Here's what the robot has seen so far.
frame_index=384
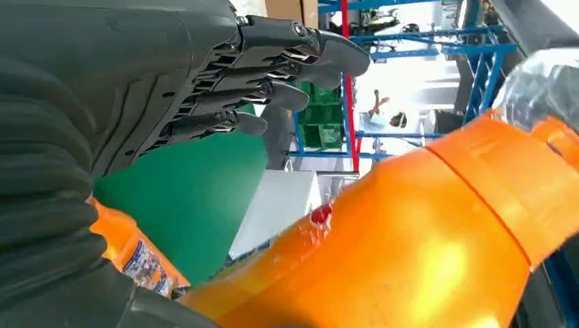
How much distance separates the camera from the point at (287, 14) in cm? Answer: Close to 93.4 cm.
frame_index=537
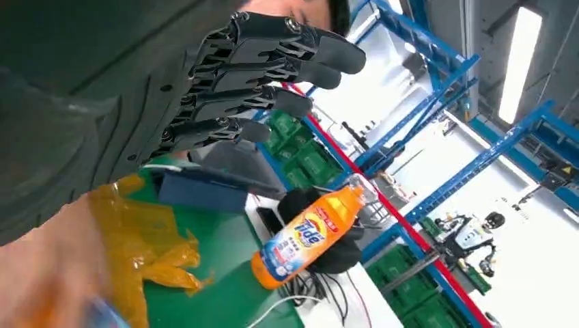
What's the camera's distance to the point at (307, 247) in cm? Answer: Roughly 48.8 cm.
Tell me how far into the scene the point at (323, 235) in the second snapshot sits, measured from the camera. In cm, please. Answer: 48.6 cm from the camera.
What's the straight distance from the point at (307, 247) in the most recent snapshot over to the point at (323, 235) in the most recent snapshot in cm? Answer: About 3.3 cm.
